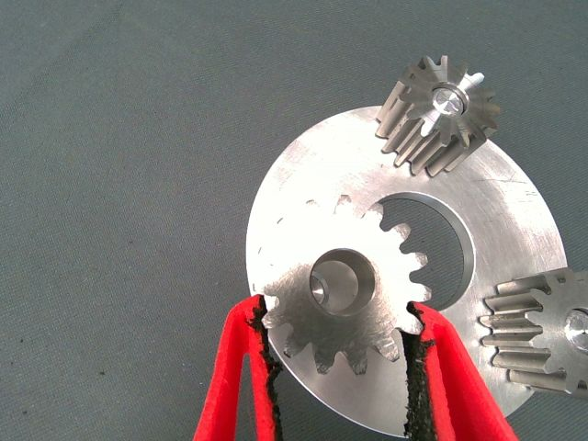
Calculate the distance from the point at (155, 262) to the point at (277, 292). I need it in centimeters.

It comes to 7 cm.

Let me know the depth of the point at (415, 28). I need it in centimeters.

I'd say 19 cm.

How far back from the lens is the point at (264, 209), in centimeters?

I'd estimate 14 cm.

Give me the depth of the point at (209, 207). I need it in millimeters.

Around 142 mm.

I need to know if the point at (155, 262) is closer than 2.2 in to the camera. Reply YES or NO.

NO

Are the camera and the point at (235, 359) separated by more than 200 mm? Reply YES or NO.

NO

